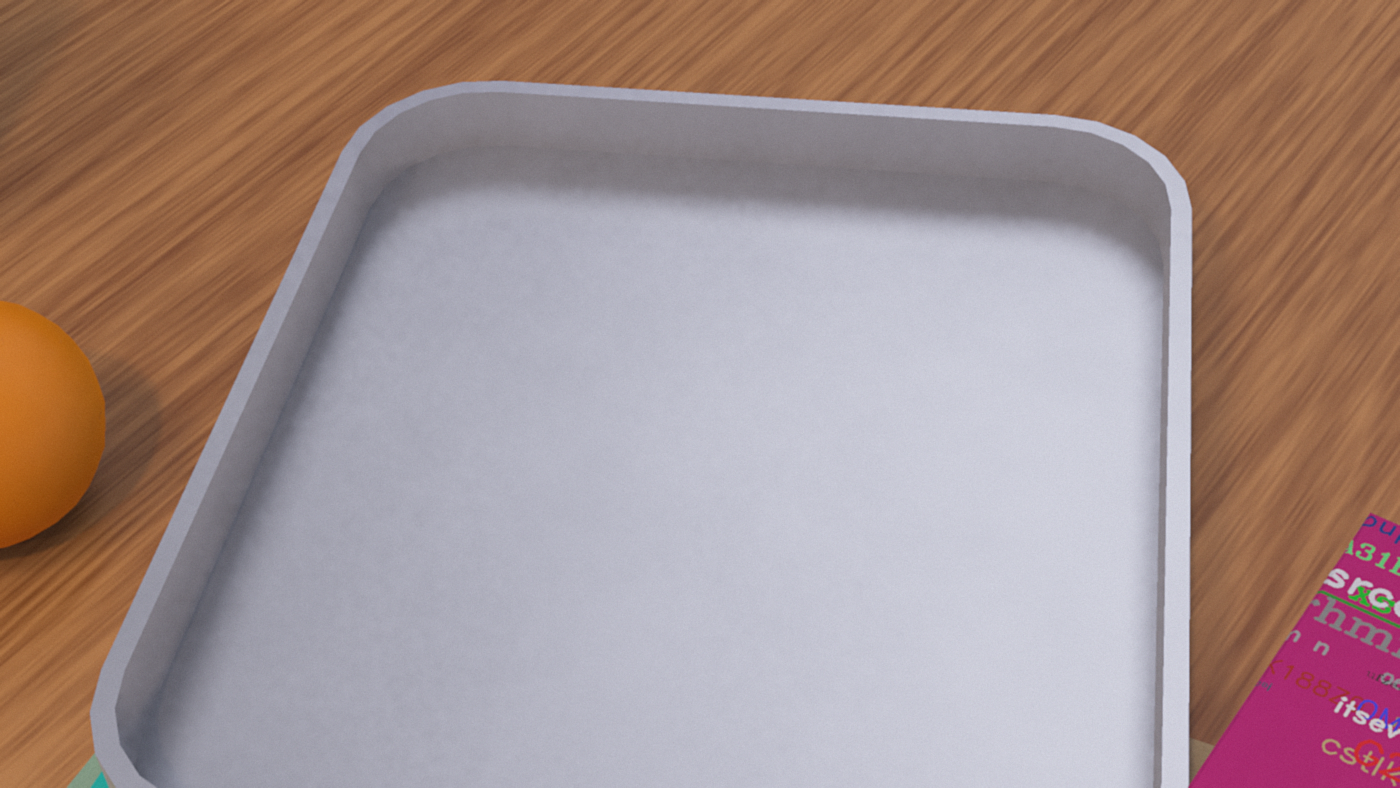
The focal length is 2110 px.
- distance camera to pixel (851, 530): 49.2 centimetres
- true distance pixel (1133, 254) to pixel (954, 479): 9.6 centimetres
- camera range to pixel (1262, 354): 53.3 centimetres
- pixel (851, 530) / pixel (134, 712) distance: 16.6 centimetres
- pixel (1071, 298) z-depth: 54.6 centimetres
